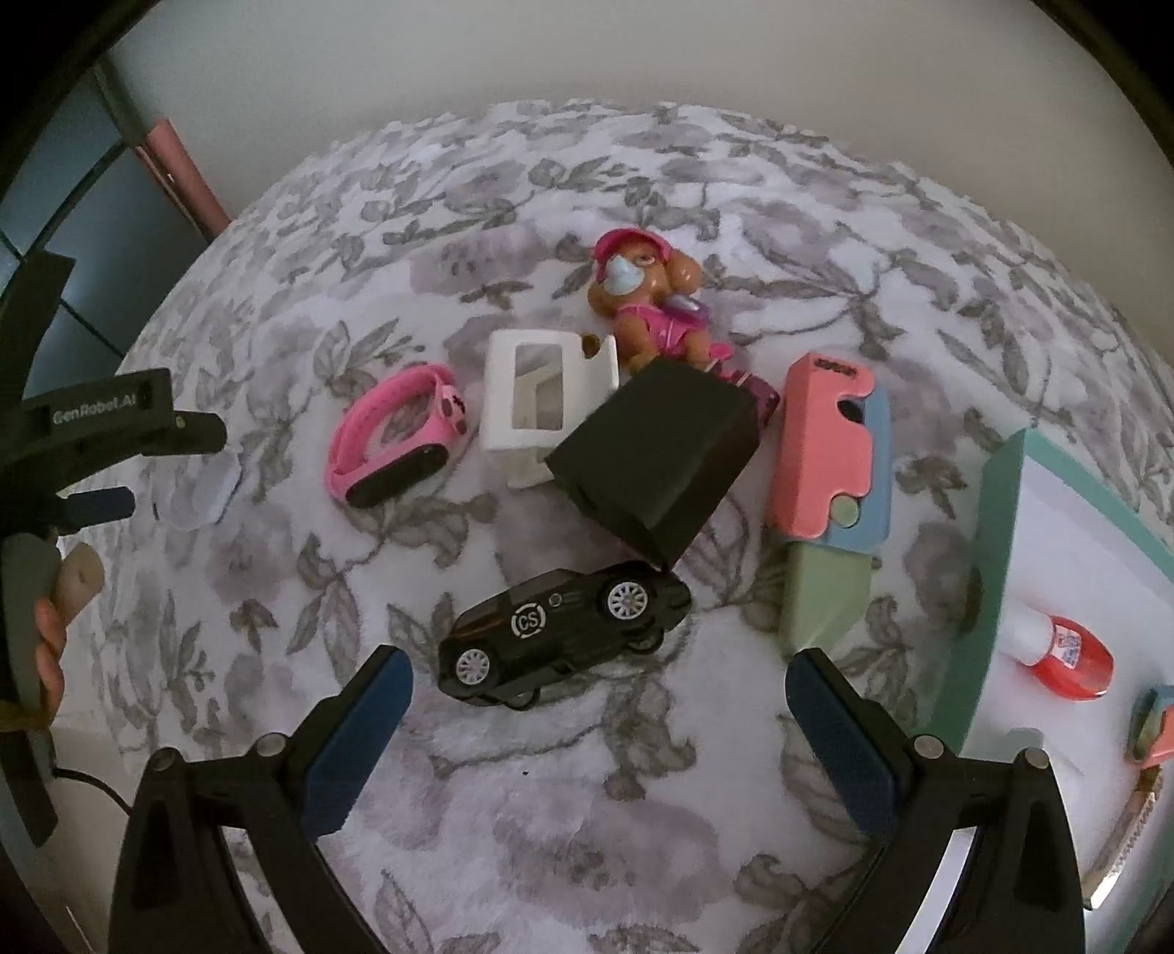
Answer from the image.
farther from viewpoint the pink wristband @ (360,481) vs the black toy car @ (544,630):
The pink wristband.
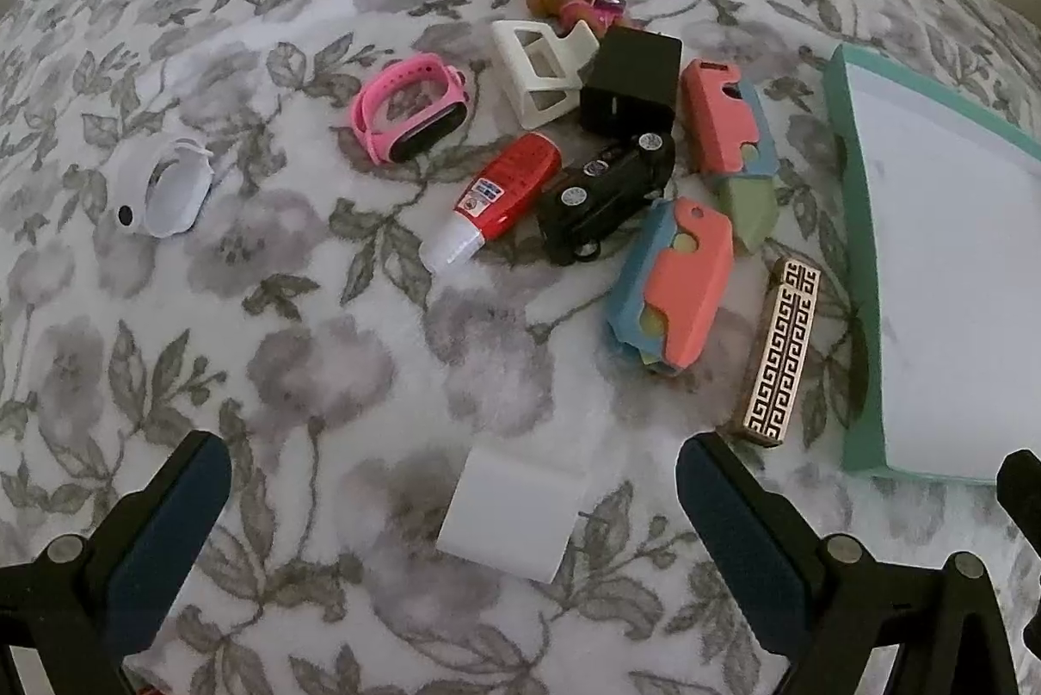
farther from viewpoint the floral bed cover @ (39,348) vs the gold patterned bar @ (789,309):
The floral bed cover.
